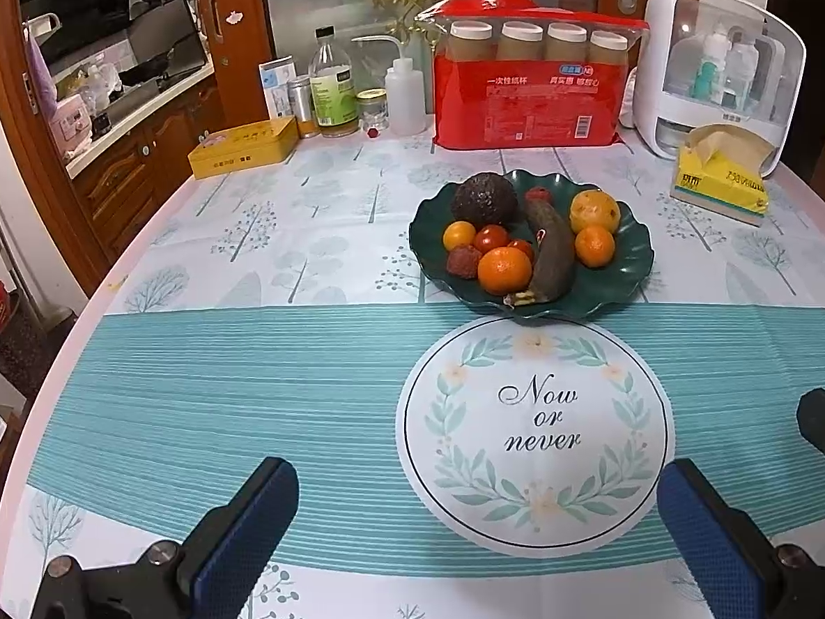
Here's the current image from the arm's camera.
Would pulling the yellow tissue pack toward the yellow fruit at (594, 210) mean dragging it to the left in the image? Answer: Yes.
If the yellow tissue pack were moved halfway toward the yellow fruit at (594, 210), would it then be right of the yellow fruit at (594, 210) in the camera's view? Answer: Yes.
Would a person facing the camera need to reach to their right to get the dark overripe banana? Answer: No.
